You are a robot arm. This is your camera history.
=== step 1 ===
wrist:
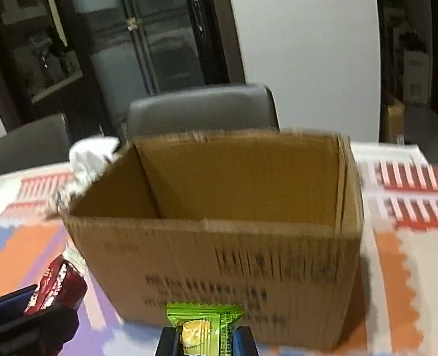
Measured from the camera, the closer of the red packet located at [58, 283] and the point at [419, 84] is the red packet located at [58, 283].
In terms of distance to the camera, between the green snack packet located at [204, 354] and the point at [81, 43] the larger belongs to the point at [81, 43].
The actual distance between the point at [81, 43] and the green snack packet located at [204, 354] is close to 71 inches.
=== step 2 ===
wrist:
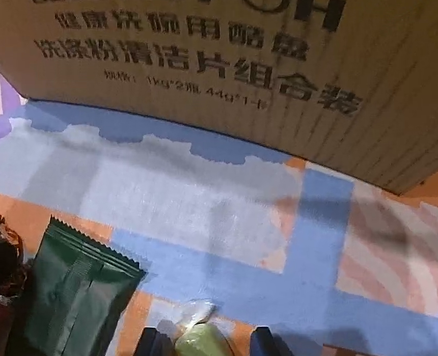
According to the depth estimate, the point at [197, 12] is 3 inches from the camera.
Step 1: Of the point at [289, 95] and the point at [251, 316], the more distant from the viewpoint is the point at [289, 95].
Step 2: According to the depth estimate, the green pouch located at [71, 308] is 5 inches from the camera.
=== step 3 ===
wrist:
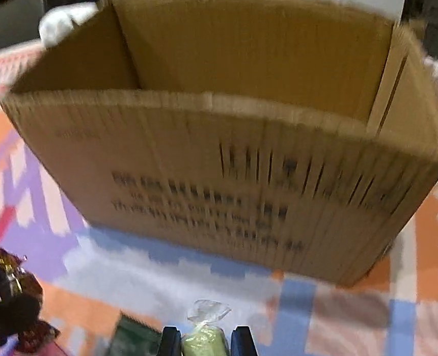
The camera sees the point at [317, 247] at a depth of 7 inches.
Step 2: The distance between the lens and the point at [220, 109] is 5 inches.
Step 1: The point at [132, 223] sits 9 inches from the camera.
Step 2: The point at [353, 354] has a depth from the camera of 4 inches.
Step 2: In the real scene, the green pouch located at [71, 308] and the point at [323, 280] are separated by 4 inches, point to point.
